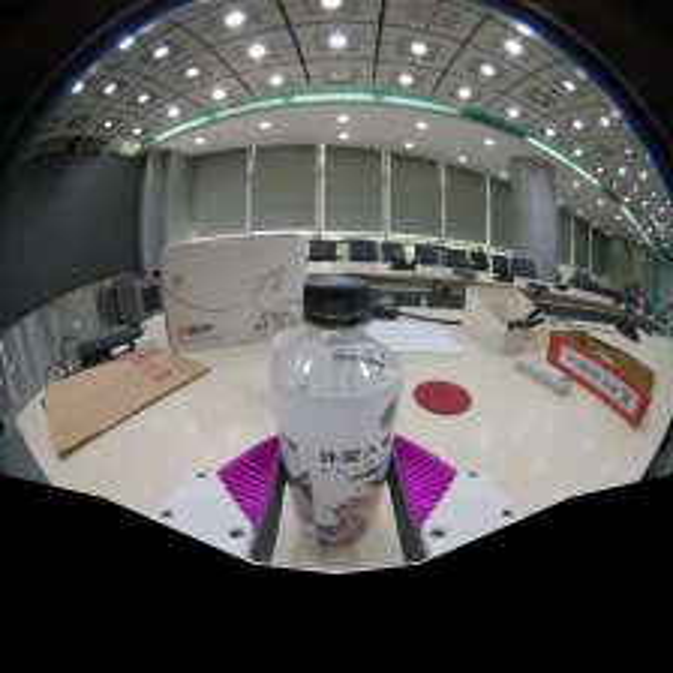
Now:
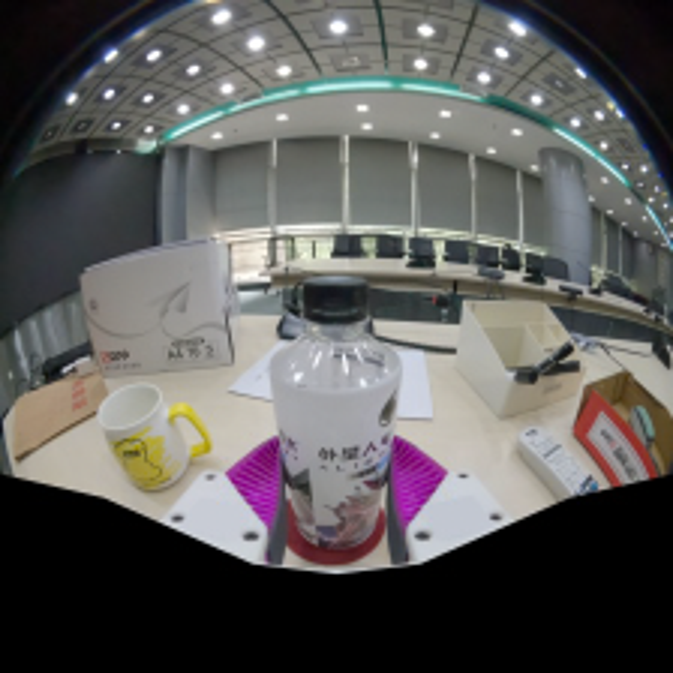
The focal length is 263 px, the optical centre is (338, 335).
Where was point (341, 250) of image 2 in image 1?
[316, 256]
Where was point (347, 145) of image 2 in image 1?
[322, 154]
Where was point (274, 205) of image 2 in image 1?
[251, 211]
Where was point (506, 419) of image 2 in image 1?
[504, 354]
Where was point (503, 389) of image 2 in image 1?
[500, 335]
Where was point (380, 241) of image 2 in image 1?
[352, 247]
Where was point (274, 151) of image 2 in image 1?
[253, 158]
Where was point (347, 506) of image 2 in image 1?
moved
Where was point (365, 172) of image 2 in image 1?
[339, 180]
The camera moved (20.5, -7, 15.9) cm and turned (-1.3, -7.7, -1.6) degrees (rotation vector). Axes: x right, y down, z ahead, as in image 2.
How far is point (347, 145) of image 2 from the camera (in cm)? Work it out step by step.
In image 1: (322, 154)
Lens distortion: too large to triangulate
Estimated depth ≈ 408.9 cm
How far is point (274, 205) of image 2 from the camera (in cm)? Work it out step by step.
In image 1: (251, 211)
Lens distortion: too large to triangulate
Estimated depth ≈ 449.7 cm
